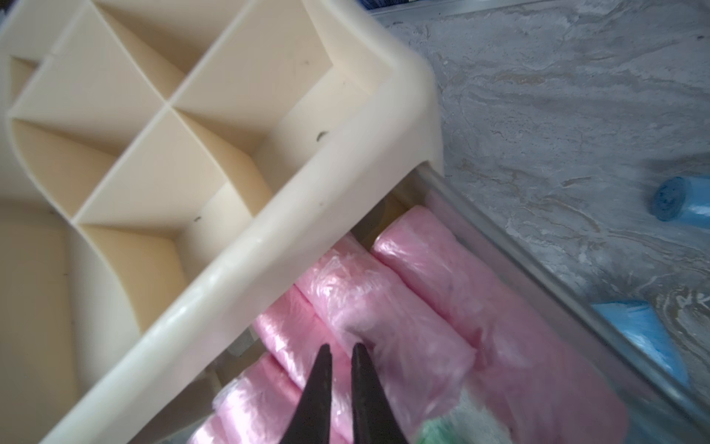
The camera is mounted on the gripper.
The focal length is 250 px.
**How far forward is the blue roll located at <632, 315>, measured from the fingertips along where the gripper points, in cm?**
7.8

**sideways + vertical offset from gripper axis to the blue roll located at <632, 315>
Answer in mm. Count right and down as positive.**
220, 59

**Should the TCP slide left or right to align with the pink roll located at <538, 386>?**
right

